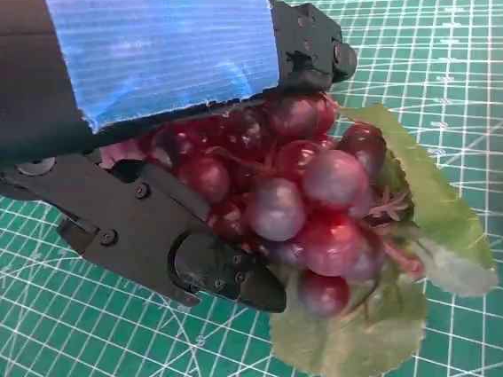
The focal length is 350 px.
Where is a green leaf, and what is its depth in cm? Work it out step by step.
Location: (367, 341)
Opposite edges: (270, 328), (423, 318)
Apparent size = sqrt((423 - 270)^2 + (328 - 318)^2) = 153 px
Physical size ≈ 5.0 cm
Depth = focal length * physical size / apparent size = 350 * 5.0 / 153 = 11.4 cm
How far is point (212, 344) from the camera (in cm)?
13.2
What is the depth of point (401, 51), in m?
0.208
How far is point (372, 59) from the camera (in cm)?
20.9
